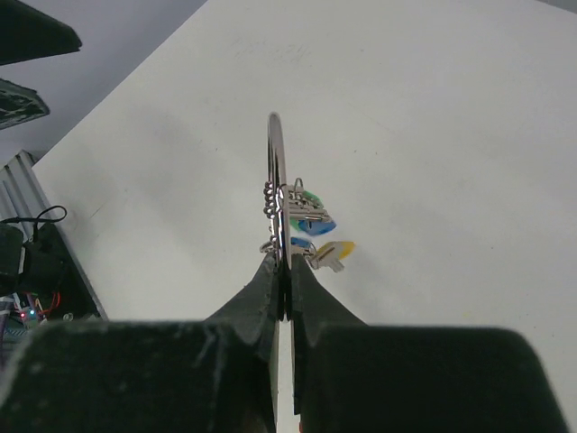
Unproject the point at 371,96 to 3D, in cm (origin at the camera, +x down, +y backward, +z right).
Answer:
(-16.7, -47.8, 11.2)

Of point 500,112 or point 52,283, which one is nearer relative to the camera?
point 500,112

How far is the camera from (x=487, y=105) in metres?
0.422

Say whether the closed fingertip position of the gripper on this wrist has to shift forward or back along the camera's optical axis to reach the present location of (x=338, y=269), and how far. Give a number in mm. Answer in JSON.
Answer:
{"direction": "forward", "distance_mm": 237}

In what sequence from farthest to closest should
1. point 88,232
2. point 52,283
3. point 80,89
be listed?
point 80,89 → point 88,232 → point 52,283

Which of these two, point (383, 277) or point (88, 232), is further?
point (88, 232)

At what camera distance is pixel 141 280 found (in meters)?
0.487

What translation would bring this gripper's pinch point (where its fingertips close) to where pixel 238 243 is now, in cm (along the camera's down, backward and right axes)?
(1.4, -31.2, -6.6)

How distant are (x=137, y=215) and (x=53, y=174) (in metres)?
0.230

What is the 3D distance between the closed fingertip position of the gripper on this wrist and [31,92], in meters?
0.167

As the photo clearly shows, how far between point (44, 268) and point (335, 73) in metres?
0.503

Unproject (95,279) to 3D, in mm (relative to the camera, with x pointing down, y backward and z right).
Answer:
(89, -514, -287)

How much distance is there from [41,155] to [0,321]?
348mm

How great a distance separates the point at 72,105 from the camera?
0.691m

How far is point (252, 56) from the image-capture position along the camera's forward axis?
57.8 centimetres

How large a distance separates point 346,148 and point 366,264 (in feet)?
0.517

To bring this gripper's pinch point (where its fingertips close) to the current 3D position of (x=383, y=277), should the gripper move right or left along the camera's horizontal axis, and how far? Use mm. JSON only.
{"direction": "right", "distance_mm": 105}

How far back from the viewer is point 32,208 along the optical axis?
0.612 meters

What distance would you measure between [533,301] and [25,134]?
856mm

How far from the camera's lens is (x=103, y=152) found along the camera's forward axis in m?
0.607

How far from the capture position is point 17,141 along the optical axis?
0.671m

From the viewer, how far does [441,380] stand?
0.031 m

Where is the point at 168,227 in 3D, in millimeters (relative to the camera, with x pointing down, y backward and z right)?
(13, -505, -176)

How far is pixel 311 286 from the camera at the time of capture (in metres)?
0.104

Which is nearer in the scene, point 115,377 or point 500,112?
point 115,377

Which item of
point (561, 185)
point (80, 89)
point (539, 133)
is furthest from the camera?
point (80, 89)

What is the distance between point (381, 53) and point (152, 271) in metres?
0.447
